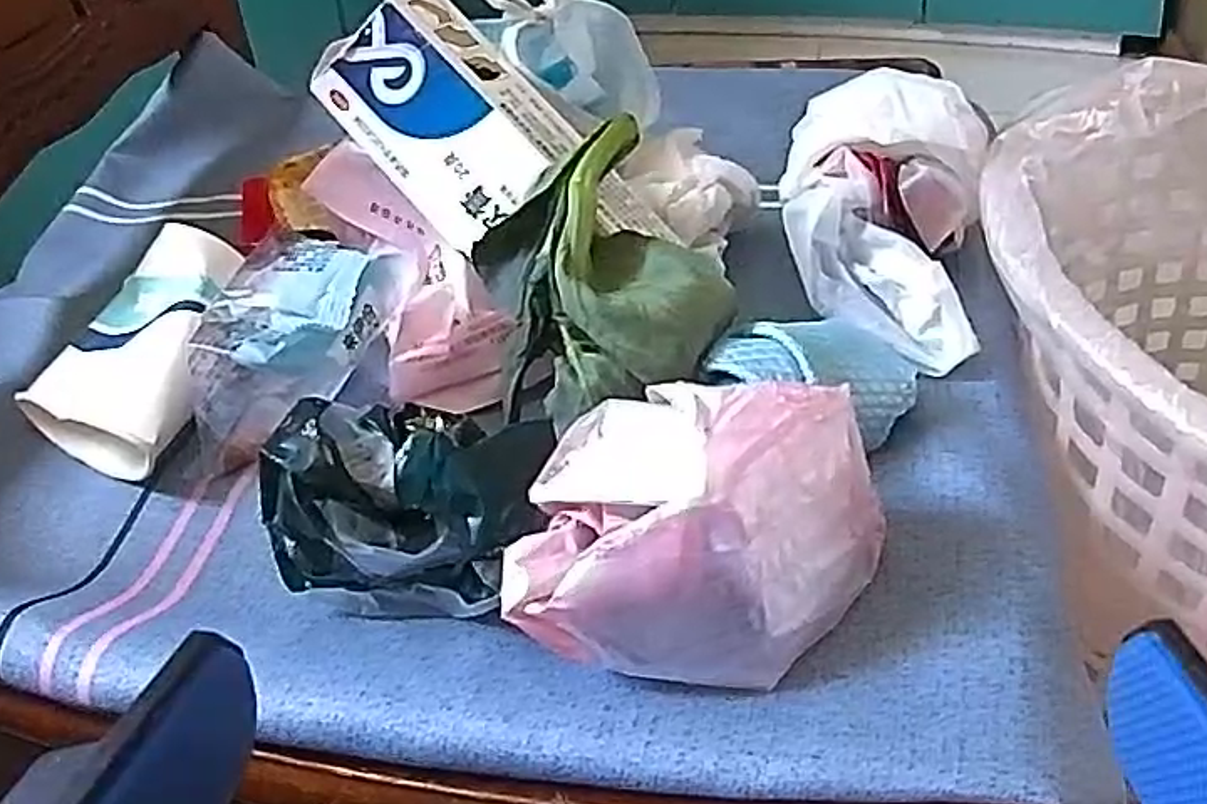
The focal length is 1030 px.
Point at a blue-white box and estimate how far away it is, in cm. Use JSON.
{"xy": [431, 111], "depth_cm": 31.0}
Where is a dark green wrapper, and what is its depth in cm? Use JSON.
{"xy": [381, 505], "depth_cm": 24.3}
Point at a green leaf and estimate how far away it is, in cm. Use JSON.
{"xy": [616, 278], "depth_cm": 28.7}
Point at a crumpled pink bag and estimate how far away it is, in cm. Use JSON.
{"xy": [699, 538], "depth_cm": 21.0}
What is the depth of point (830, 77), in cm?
49.0
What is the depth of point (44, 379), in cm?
31.4
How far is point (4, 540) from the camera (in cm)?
27.9
